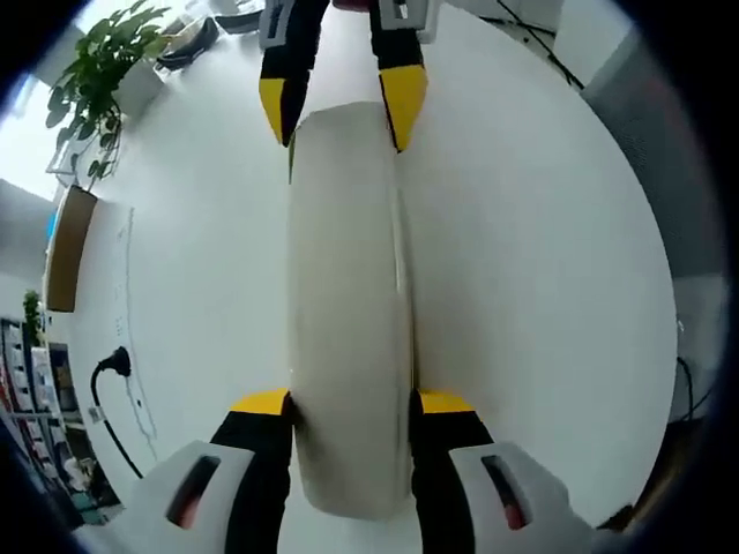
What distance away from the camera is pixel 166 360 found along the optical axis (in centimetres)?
15.7

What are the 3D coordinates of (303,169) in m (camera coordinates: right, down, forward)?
(-0.030, -0.056, 0.113)

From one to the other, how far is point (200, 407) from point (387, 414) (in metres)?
0.16

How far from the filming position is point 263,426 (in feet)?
0.23

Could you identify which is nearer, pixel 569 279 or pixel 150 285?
pixel 569 279

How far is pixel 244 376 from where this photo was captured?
0.14 meters

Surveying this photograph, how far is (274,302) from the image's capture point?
14.1cm

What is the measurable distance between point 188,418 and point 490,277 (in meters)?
0.25

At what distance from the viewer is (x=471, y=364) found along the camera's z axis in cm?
11.3

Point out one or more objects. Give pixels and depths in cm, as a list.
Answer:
- long white cutlery case (349, 300): 9.7 cm

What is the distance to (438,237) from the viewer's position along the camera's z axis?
0.13 metres

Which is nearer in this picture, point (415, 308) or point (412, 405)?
point (412, 405)

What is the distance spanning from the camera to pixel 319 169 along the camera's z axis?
0.11 meters

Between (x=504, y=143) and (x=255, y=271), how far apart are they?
18.8cm

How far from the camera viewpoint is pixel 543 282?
0.11 metres

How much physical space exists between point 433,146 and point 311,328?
13.1 centimetres

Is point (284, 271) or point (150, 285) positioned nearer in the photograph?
point (284, 271)

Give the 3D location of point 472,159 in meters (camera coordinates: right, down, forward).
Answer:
(0.070, -0.075, 0.129)
